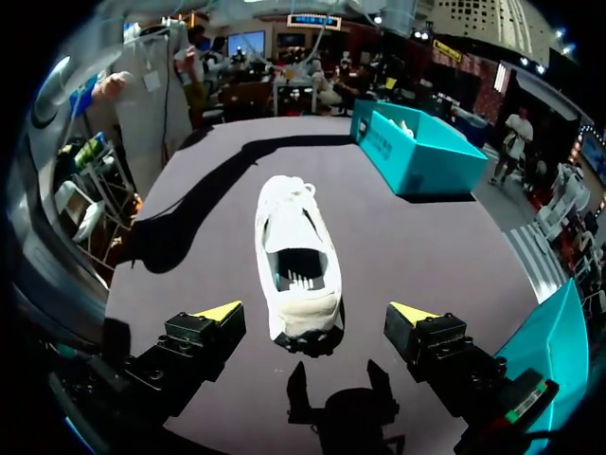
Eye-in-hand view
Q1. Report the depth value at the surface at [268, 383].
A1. ~189 millimeters.

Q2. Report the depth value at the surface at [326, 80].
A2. ~2251 millimeters.

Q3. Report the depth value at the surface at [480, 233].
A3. ~383 millimeters.

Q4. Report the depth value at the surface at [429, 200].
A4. ~442 millimeters.

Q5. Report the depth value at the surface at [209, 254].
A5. ~303 millimeters.

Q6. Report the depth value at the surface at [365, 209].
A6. ~398 millimeters.

